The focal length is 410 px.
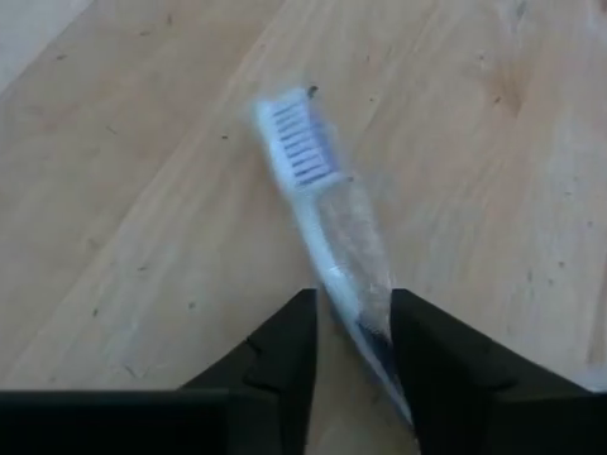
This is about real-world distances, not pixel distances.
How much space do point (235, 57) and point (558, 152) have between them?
105mm

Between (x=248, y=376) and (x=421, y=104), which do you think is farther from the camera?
(x=421, y=104)

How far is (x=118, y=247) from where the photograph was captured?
0.324ft

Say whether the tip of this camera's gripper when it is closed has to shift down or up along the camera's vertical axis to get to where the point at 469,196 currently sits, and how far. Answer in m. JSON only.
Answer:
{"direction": "up", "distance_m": 0.029}

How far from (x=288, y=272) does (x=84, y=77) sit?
0.075 meters

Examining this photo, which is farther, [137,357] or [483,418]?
[137,357]

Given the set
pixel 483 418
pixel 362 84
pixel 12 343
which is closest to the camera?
pixel 483 418

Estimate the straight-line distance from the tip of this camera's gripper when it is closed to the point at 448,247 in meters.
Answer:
0.031

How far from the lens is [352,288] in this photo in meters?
0.104

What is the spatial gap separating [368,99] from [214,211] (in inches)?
2.23

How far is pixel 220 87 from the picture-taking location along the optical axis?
0.115 metres

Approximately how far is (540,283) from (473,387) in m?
0.069

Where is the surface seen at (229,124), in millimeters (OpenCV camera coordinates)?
(-20, -28, 112)

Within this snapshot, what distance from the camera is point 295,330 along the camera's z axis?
80mm

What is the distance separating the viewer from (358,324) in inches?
3.95

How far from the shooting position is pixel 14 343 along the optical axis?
89mm

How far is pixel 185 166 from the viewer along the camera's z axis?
0.106 metres

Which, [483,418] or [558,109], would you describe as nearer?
[483,418]

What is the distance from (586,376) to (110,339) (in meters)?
0.125

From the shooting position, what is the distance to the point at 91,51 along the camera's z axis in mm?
112

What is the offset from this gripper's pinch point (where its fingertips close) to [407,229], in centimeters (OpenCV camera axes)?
(1.6, -2.0, 0.2)

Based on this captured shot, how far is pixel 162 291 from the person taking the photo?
0.319 ft

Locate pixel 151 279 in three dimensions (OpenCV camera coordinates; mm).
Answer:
(-36, 12, 97)

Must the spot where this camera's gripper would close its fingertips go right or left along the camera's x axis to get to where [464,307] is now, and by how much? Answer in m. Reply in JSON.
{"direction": "right", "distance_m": 0.031}

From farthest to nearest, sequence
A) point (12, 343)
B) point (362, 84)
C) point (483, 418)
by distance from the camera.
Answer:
point (362, 84) > point (12, 343) > point (483, 418)

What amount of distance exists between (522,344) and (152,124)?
116mm

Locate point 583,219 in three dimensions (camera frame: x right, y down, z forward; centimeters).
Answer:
(8.7, -0.3, 12.4)
